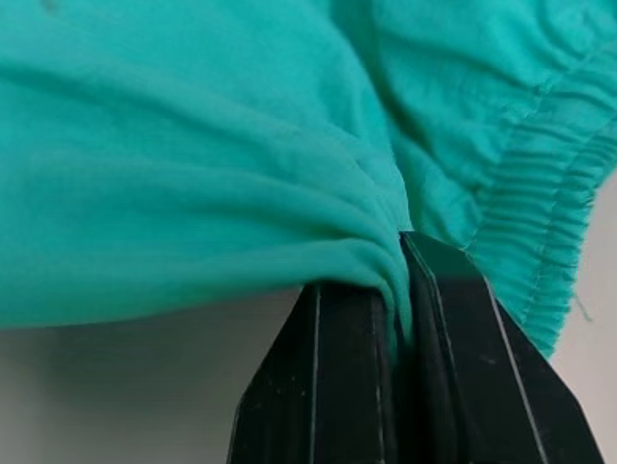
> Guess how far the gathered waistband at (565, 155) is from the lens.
114 millimetres.
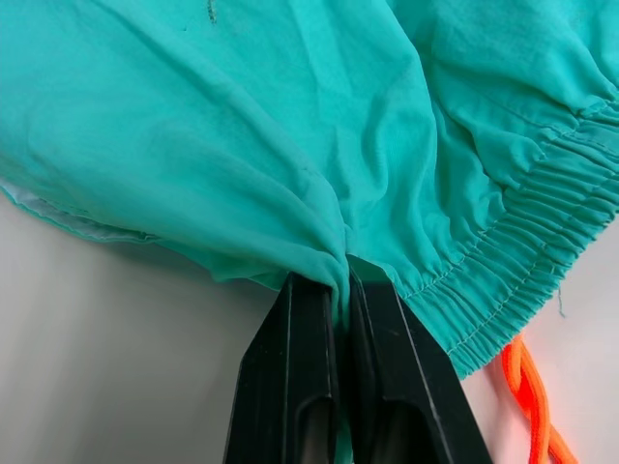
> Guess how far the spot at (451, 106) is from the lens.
115 millimetres.
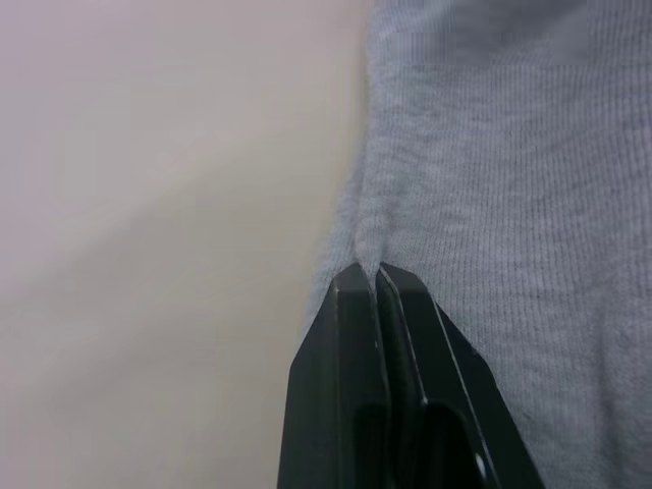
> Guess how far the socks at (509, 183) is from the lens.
95 millimetres.
